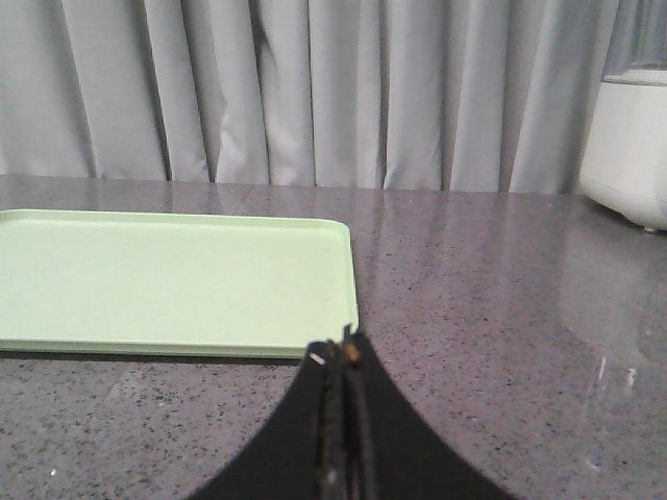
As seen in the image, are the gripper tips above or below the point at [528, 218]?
Below.

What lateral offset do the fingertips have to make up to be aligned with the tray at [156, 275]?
Left by 14.9cm.

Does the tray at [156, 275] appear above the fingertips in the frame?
Yes.

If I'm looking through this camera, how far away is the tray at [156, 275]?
42.8cm.

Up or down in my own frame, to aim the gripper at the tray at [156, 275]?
Down.

